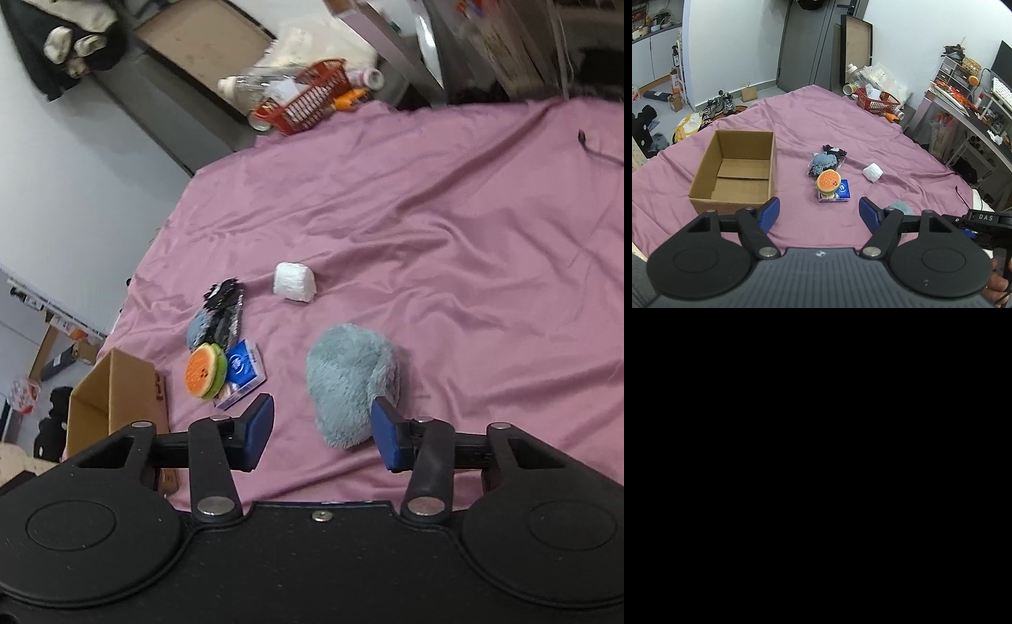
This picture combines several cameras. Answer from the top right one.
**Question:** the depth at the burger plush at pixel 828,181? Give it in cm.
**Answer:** 37.1 cm

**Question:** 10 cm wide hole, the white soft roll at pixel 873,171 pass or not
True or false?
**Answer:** true

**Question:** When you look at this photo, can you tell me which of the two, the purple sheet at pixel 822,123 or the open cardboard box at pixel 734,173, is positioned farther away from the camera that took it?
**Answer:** the purple sheet

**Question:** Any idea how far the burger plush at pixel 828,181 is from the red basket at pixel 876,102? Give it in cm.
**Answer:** 52.9 cm

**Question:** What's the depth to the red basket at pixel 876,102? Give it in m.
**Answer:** 0.741 m

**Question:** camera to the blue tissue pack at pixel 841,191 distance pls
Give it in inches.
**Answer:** 15.5 in

